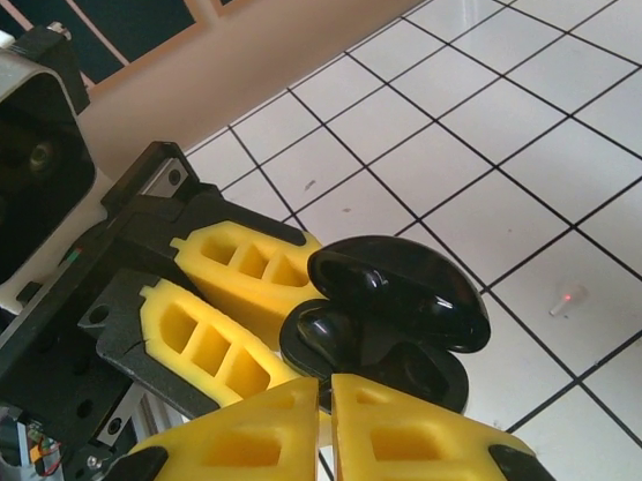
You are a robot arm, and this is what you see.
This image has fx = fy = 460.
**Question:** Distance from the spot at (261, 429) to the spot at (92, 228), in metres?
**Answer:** Estimated: 0.109 metres.

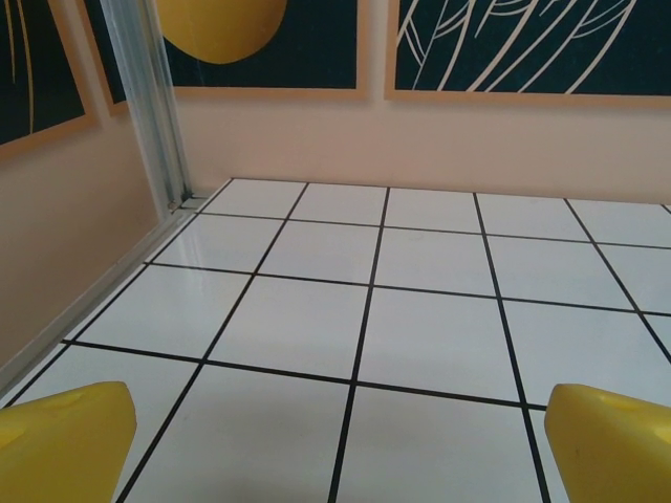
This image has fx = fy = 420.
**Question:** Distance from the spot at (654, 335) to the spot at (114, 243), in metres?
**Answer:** Estimated: 0.494 metres.

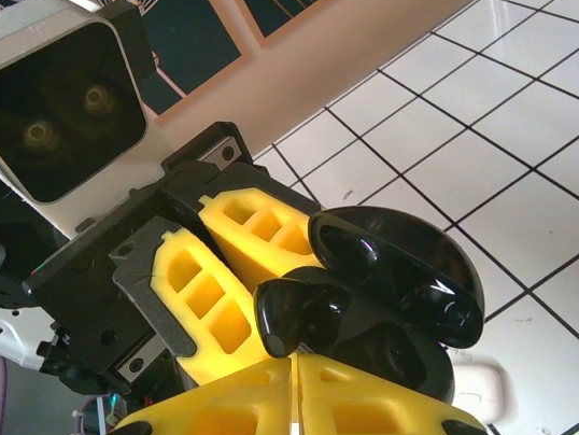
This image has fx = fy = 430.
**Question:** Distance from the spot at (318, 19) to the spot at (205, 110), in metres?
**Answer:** Estimated: 0.226 metres.

